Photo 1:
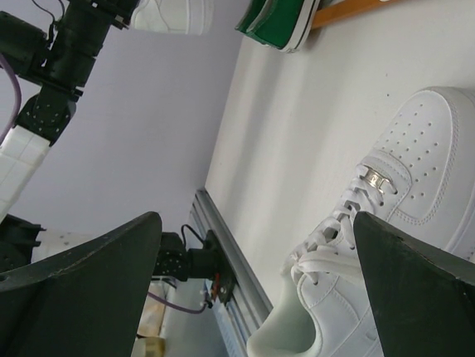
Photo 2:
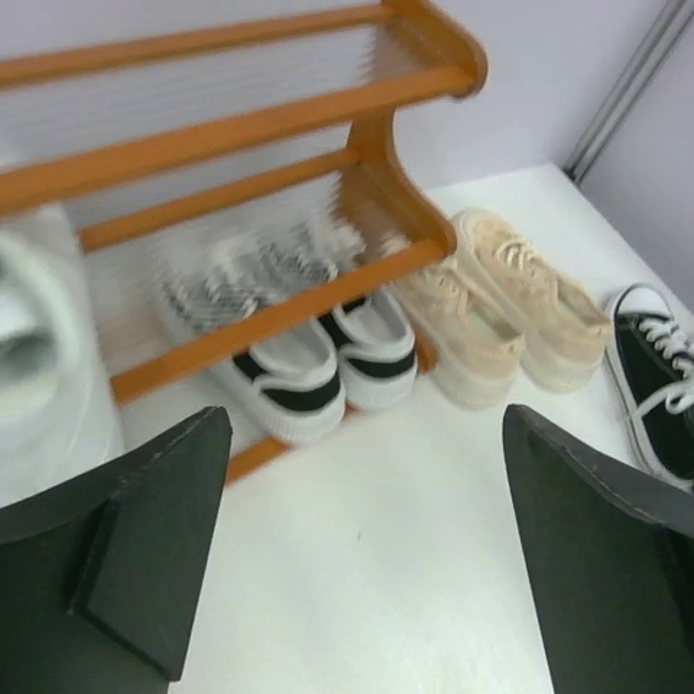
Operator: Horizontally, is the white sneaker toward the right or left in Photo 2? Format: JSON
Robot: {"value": "left"}
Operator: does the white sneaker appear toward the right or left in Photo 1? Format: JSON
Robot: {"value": "right"}
